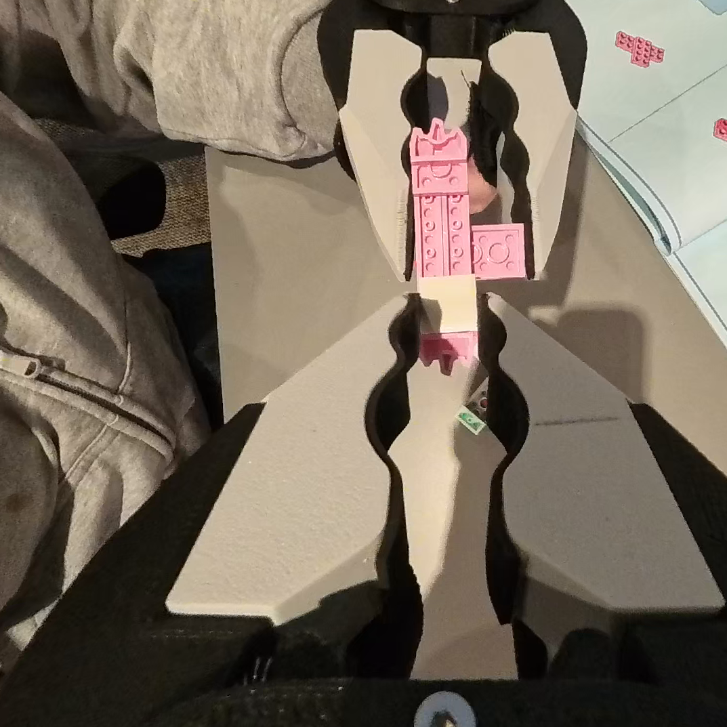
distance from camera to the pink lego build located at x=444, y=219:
0.153 metres
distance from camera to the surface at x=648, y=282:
0.279 metres
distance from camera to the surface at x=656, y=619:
0.059 metres
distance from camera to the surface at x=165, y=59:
0.328 metres
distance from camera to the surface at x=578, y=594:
0.063 metres
